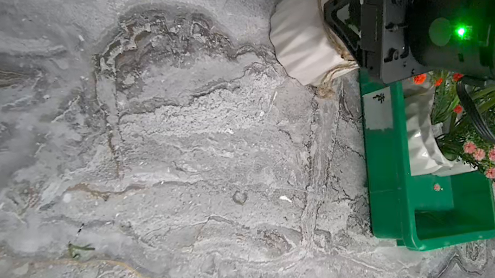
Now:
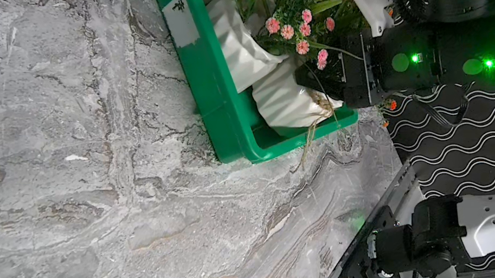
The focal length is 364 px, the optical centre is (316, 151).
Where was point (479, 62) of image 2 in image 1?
moved
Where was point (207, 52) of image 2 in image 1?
[395, 141]
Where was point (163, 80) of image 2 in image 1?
[350, 152]
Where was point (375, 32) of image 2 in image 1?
moved
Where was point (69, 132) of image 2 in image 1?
[286, 177]
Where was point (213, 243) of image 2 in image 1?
out of view
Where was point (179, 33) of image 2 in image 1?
[372, 118]
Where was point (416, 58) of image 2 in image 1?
moved
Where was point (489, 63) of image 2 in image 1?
moved
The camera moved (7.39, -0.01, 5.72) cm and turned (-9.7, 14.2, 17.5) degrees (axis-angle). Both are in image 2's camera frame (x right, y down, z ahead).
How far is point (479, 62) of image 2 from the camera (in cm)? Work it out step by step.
Match in image 1: it moved, so can't triangulate
Depth by eye ≈ 30.3 cm
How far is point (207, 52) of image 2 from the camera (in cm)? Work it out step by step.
Match in image 1: (395, 141)
Lens distortion: small, but non-square pixels can throw off triangulation
Depth by eye ≈ 33.9 cm
